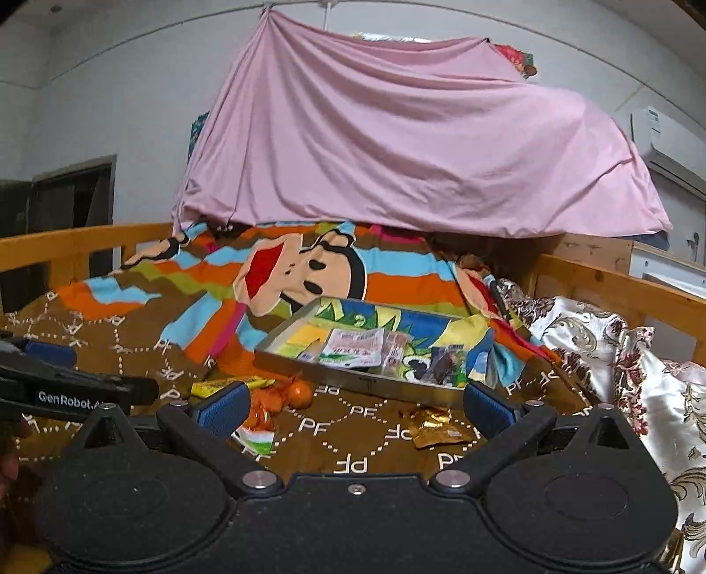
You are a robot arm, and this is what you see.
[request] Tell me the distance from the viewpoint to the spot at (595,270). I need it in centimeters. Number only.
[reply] 54.1
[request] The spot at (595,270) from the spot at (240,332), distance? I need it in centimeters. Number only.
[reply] 68.7
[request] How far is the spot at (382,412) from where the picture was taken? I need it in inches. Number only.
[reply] 15.7
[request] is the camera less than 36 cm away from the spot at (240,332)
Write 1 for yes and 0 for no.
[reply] 0
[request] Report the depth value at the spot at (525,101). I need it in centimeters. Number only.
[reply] 71.2
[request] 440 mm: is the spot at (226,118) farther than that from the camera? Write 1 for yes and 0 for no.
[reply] 1
